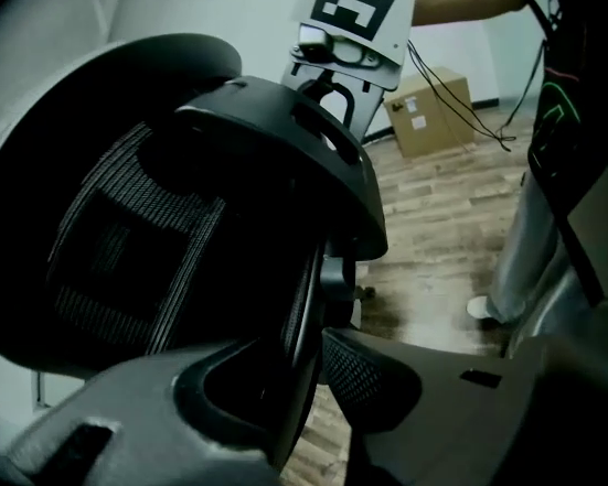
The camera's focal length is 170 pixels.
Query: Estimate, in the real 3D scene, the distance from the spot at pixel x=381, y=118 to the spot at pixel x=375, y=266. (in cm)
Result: 165.0 cm
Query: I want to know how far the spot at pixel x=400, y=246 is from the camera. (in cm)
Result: 100.8 cm
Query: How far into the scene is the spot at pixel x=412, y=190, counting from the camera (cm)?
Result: 115.5 cm
